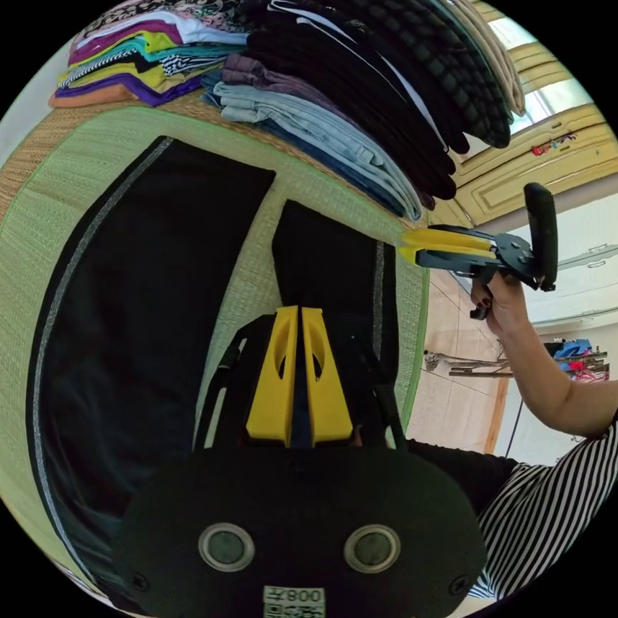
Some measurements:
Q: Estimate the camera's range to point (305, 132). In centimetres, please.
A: 27.5 centimetres
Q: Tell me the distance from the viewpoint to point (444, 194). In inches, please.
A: 13.6 inches
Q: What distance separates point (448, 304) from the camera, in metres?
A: 1.868 metres
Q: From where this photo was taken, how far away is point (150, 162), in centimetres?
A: 19.4 centimetres
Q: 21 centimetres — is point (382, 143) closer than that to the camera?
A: no
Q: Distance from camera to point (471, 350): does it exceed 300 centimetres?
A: no
